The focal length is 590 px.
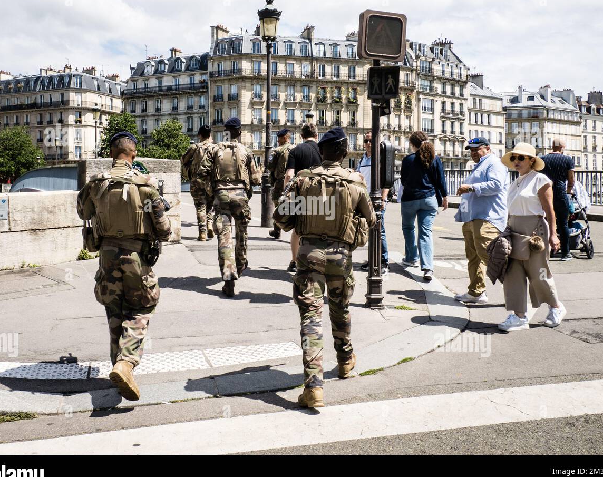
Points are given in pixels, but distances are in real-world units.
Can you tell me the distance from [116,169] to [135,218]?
0.40 m

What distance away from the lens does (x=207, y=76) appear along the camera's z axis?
7603 cm

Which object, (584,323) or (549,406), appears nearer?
(549,406)

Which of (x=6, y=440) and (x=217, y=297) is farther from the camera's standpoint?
(x=217, y=297)

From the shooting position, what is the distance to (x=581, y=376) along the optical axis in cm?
457

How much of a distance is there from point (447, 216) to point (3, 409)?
15.6m

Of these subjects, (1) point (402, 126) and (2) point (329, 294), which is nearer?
(2) point (329, 294)

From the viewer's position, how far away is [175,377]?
4.59m

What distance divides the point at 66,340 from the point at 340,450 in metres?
3.12

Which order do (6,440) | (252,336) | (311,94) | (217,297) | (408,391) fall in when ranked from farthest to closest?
(311,94)
(217,297)
(252,336)
(408,391)
(6,440)

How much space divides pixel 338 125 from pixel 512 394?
71760mm

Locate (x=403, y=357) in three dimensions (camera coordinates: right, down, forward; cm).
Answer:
(88, 103, 508)

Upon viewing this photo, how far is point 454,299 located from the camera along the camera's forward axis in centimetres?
705

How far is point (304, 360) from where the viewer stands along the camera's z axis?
4.06 meters

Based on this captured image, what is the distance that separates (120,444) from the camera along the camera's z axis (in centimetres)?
351

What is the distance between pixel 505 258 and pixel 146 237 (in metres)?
3.43

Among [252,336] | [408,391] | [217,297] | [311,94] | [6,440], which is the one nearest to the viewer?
[6,440]

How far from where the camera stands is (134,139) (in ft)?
15.0

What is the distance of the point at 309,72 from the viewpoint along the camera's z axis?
240 ft

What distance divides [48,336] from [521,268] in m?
4.59

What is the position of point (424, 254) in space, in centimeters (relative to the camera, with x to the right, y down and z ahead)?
(164, 21, 780)

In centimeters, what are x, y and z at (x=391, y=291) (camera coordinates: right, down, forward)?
(112, 66, 732)

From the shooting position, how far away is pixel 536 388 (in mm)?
4335
